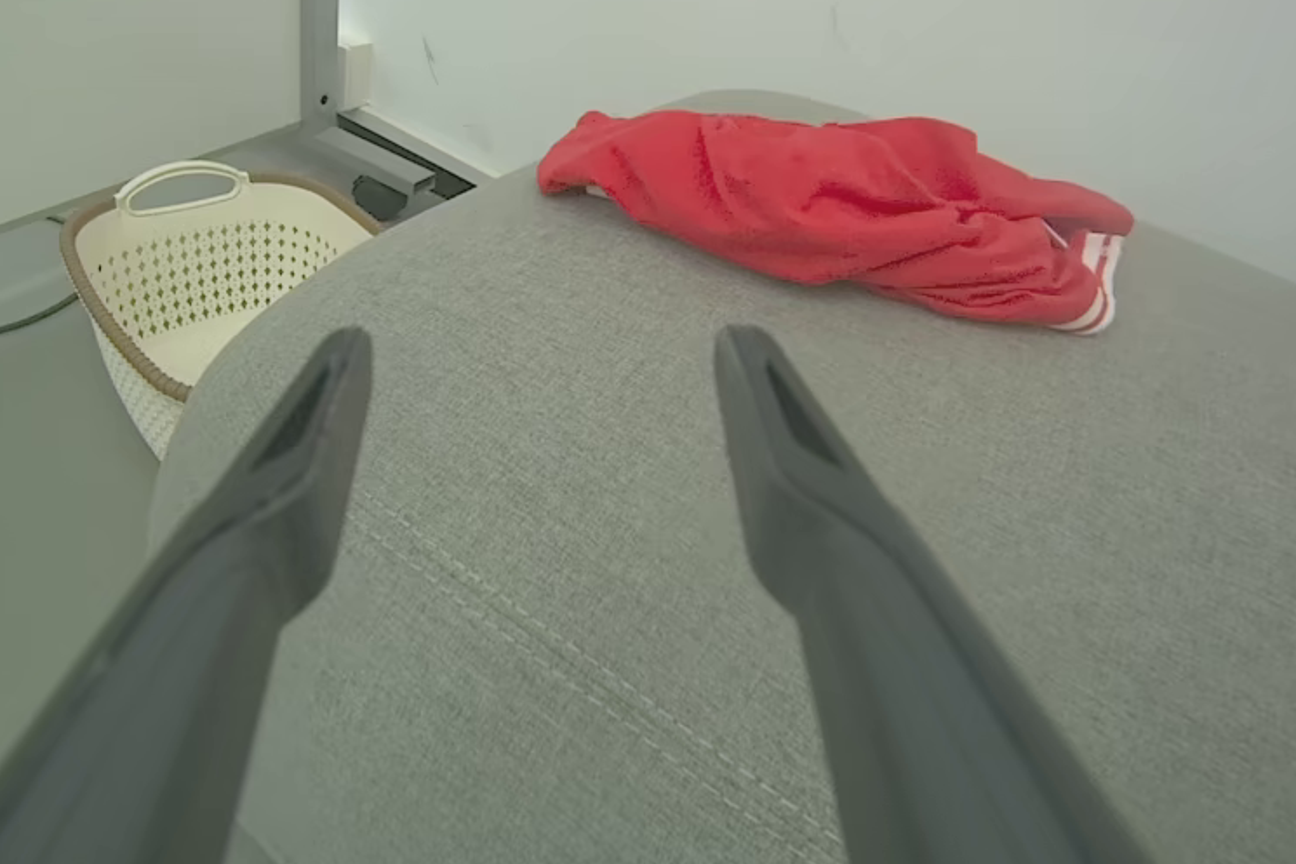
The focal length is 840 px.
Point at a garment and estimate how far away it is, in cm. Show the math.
Location: (875, 204)
Edges: (817, 283), (851, 124)
Span in pixels = sqrt((851 - 817)^2 + (283 - 124)^2) = 163 px
Real span ≈ 7.2 cm
Distance = focal length * real span / span in pixels = 840 * 7.2 / 163 = 37.1 cm
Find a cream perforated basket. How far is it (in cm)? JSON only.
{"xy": [180, 270], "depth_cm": 79.7}
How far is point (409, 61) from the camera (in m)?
1.05
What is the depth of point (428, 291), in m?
0.36
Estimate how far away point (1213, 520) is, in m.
0.28
